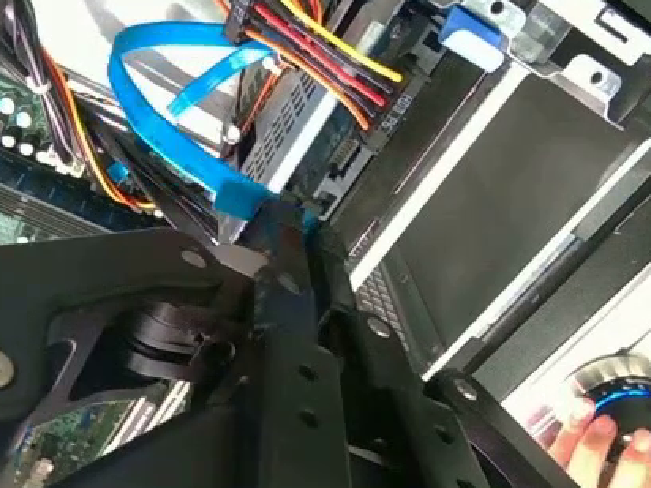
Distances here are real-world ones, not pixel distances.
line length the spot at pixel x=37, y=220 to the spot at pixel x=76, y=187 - 1.2 inches
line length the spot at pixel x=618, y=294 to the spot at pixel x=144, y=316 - 6.1 inches
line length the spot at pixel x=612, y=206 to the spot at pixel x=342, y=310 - 4.0 inches
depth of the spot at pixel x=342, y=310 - 5.1 inches
